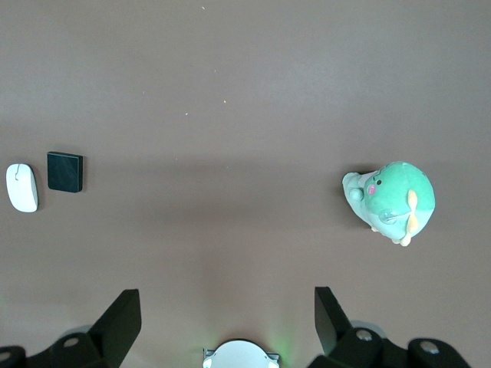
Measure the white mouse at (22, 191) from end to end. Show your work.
Physical size ≈ 11.2 cm
Edges: (16, 163), (26, 211)
Size in pixels = √((26 - 16)² + (211 - 163)²) = 49 px
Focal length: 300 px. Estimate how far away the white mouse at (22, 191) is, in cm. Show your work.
Distance from the camera = focal length × physical size / size in pixels = 300 × 11.2 / 49 = 68.6 cm
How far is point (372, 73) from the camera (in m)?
0.564
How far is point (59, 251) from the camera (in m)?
0.712
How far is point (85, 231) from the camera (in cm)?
69.3
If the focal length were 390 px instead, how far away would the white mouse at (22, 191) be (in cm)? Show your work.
Distance from the camera = focal length × physical size / size in pixels = 390 × 11.2 / 49 = 89.1 cm
